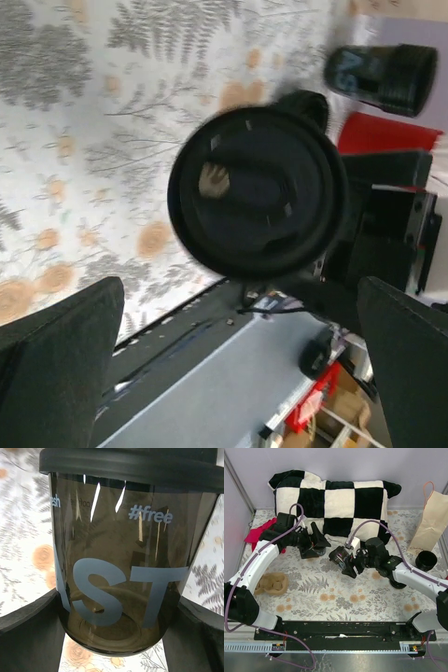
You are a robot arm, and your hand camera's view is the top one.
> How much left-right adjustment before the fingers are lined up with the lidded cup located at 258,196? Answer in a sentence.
Laterally, the lidded cup located at 258,196 lies away from the gripper tips by 0.7cm to the right.
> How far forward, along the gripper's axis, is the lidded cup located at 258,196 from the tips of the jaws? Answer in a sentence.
The approach-axis offset between the TCP and the lidded cup located at 258,196 is 4.5cm.
